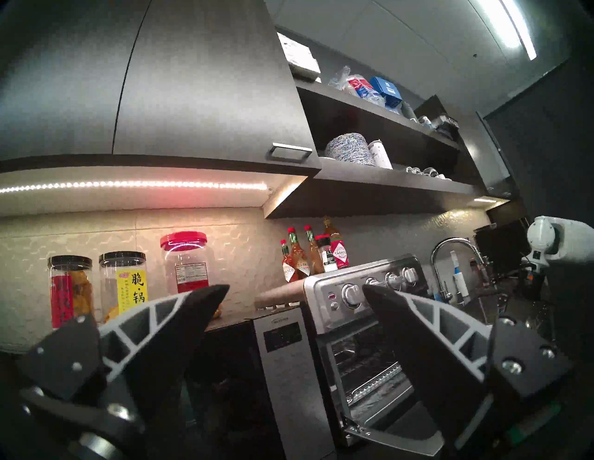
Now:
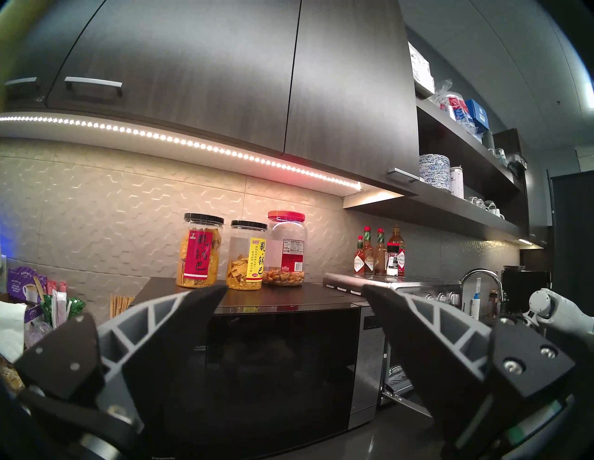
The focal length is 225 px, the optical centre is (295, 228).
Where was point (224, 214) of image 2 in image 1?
hidden
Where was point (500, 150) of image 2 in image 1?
[424, 118]
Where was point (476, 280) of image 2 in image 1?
[449, 254]
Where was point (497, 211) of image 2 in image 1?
[441, 176]
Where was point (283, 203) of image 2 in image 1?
[187, 230]
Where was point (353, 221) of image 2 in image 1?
[281, 229]
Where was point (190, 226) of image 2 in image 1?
[52, 274]
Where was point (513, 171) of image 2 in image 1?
[445, 135]
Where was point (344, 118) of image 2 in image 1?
[196, 106]
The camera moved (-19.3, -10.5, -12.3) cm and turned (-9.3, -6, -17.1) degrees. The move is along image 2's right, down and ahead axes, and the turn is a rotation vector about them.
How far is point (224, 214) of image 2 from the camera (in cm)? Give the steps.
Same point in image 1: hidden, so can't triangulate
Depth ≈ 73.2 cm
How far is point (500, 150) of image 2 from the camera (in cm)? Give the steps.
Same point in image 1: (424, 118)
Lens distortion: too large to triangulate
Depth ≈ 128.0 cm
